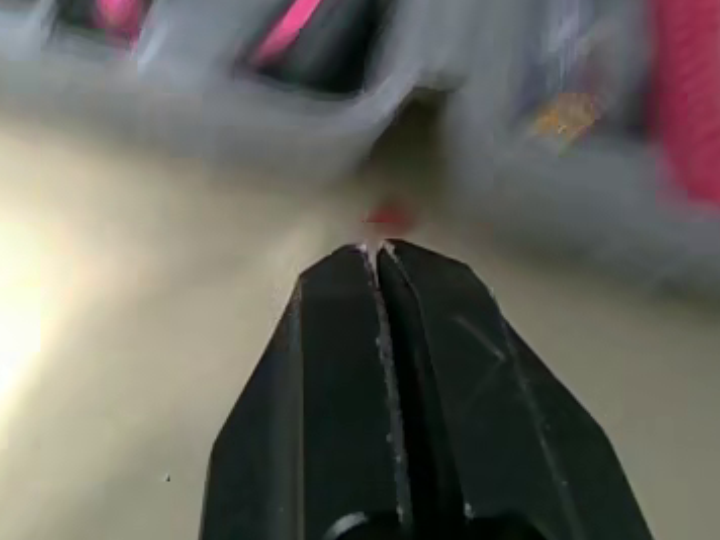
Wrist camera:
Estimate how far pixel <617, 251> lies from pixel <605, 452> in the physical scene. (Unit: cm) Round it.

7 cm

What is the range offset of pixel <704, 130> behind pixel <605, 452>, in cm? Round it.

7 cm

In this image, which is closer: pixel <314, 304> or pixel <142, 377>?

pixel <314, 304>

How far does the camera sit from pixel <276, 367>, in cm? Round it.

7 cm

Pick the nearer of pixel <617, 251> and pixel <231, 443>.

pixel <231, 443>

